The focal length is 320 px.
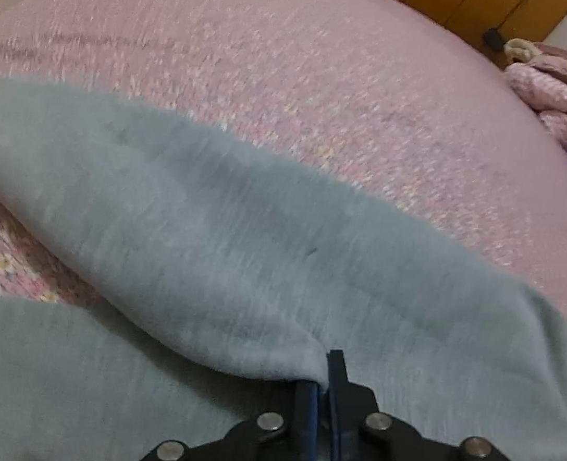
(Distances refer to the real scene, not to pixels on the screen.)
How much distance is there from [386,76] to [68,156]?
0.324 meters

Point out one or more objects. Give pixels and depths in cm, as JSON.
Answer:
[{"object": "pink flowered bedspread", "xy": [277, 50], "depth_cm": 26.9}]

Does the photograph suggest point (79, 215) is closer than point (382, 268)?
Yes

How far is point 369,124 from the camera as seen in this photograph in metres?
0.242

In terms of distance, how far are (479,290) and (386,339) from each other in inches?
2.94

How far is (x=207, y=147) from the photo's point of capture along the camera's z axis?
0.161m

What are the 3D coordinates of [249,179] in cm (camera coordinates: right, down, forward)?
(-1.7, -2.5, 15.6)

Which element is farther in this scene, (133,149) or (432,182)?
(432,182)

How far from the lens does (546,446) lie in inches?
4.79

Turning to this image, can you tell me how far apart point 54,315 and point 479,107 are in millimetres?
589

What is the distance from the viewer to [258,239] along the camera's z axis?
14.2 cm

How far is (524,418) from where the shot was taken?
0.132 meters

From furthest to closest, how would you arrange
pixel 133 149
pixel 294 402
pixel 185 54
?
pixel 185 54, pixel 133 149, pixel 294 402

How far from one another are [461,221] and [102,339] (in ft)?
0.782

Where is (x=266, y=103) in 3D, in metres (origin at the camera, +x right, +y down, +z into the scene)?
(-0.014, -0.088, 0.210)

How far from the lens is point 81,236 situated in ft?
0.370

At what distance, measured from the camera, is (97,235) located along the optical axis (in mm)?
114

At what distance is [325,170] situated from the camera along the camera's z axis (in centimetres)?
19.0
